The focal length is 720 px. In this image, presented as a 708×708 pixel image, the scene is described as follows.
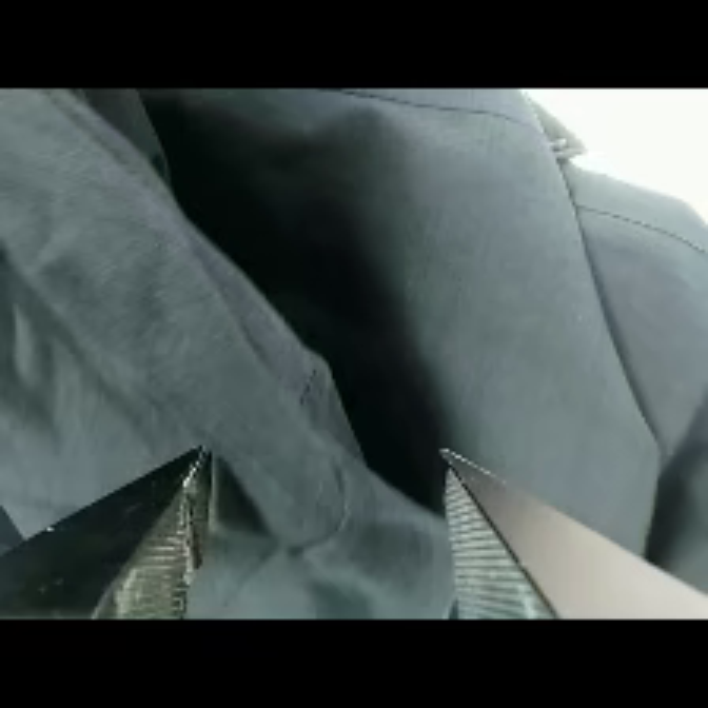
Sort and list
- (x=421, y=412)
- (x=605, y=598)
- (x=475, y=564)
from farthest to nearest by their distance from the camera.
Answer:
(x=421, y=412), (x=475, y=564), (x=605, y=598)

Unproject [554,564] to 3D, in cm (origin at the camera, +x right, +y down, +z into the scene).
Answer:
(3.8, 2.6, 11.1)

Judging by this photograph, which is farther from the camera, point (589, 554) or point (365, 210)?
point (365, 210)

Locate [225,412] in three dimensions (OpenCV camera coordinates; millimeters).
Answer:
(-19, 5, 167)

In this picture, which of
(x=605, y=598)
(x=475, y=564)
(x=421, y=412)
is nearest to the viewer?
(x=605, y=598)

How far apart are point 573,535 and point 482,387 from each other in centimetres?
12.2

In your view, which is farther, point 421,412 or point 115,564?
point 421,412

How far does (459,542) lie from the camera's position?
0.153 metres

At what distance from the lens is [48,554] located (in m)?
0.112

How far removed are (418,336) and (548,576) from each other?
140 millimetres

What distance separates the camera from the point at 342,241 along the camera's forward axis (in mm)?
247

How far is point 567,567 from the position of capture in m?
0.110

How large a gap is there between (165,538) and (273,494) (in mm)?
41

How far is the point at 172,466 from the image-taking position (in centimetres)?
15.4

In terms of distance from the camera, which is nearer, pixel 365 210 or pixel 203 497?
pixel 203 497

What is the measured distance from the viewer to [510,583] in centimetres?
12.3

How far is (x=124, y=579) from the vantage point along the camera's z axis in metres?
0.117

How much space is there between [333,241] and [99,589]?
0.546 feet

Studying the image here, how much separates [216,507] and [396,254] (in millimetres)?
115

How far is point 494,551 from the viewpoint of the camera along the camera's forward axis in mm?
130

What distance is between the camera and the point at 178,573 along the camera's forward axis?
0.482ft

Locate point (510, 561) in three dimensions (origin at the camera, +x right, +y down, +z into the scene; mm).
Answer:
(34, 28, 122)
